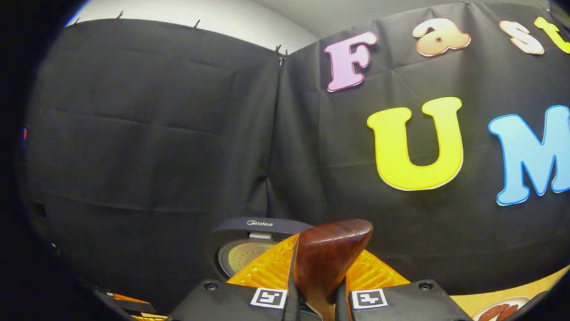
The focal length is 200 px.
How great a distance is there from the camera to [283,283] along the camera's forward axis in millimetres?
76

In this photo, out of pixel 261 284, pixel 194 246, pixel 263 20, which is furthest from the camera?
pixel 263 20

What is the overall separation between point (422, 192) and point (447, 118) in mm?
257

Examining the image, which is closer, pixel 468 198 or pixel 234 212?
pixel 468 198

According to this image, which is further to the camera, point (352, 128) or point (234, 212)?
point (234, 212)

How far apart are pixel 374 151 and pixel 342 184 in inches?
6.47

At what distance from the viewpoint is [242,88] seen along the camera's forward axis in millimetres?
945

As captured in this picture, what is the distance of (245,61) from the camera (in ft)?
3.18

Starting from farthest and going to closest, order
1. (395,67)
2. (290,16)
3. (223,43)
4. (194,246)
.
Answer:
(290,16) → (223,43) → (194,246) → (395,67)

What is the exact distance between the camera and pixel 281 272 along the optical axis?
0.09 m

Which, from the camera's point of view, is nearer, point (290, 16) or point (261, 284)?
point (261, 284)

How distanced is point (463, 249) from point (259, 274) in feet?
1.95

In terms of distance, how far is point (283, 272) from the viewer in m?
0.09

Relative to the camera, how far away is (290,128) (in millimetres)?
878

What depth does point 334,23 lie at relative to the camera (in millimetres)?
1751

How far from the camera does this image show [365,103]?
0.63 metres

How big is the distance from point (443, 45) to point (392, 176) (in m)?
0.58

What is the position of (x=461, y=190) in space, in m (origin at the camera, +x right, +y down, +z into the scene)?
(0.468, 0.104, 0.372)

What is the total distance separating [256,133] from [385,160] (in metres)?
0.61

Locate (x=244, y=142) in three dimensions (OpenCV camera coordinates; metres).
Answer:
(-0.193, -0.094, 0.923)

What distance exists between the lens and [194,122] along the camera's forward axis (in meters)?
0.80

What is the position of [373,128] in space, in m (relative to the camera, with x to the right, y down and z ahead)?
(0.283, -0.116, 0.588)

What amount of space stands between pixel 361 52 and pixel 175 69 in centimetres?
86.4
